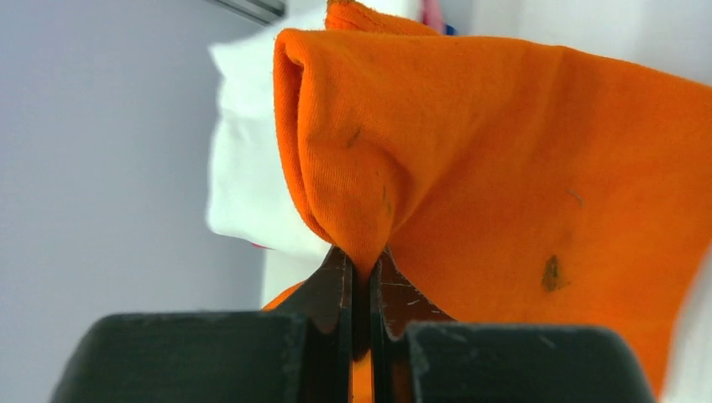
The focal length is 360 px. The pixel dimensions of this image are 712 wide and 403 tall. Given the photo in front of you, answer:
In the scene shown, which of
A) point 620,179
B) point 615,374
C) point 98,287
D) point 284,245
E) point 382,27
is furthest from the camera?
point 98,287

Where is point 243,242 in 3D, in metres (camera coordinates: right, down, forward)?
(-0.176, 0.061, 0.538)

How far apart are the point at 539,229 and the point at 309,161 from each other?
0.405 feet

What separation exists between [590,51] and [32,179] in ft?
1.648

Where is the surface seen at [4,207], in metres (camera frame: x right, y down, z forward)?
(-0.346, 0.006, 0.347)

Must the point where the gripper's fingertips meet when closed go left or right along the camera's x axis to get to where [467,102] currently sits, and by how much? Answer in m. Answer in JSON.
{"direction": "right", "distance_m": 0.036}

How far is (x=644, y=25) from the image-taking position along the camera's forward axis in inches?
8.50

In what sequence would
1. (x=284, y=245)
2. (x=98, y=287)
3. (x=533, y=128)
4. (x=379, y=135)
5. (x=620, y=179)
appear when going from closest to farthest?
(x=379, y=135), (x=533, y=128), (x=620, y=179), (x=284, y=245), (x=98, y=287)

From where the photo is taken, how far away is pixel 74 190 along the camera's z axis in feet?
1.262

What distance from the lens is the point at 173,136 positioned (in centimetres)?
45.3

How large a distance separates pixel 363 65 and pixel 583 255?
0.493ft

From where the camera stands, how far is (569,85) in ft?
0.506

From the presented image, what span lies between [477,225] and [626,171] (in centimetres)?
8.2

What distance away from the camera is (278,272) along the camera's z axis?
47.4 cm

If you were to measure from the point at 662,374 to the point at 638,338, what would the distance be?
1.09 inches

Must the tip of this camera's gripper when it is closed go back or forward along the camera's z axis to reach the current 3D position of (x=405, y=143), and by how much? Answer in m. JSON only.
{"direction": "back", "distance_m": 0.040}

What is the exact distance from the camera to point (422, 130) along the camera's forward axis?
112mm

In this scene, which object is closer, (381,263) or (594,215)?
(381,263)

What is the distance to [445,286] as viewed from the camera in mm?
155

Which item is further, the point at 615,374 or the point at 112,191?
the point at 112,191

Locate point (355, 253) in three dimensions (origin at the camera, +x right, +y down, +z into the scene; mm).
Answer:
(-2, 15, 107)

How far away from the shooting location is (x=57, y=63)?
36.5 centimetres

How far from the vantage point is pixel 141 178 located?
431mm

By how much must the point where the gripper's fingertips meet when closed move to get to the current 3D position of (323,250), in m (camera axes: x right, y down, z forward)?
(-0.027, 0.016, 0.110)

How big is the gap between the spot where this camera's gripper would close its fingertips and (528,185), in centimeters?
8.0

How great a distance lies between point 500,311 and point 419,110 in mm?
109

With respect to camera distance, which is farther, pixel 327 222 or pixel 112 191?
pixel 112 191
